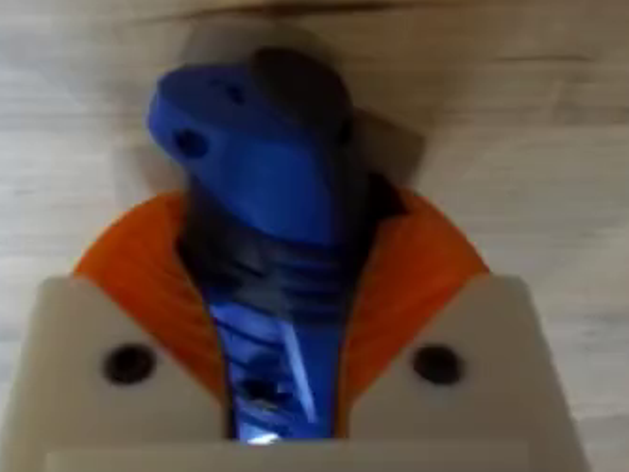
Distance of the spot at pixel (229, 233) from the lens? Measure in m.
0.163 m
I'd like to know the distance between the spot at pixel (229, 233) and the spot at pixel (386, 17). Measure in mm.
65 mm
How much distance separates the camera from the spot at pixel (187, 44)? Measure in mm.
167 mm
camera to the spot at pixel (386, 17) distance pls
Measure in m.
0.166 m
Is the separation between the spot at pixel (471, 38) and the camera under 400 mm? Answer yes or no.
yes
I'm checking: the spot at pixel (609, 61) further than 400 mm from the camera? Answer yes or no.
no
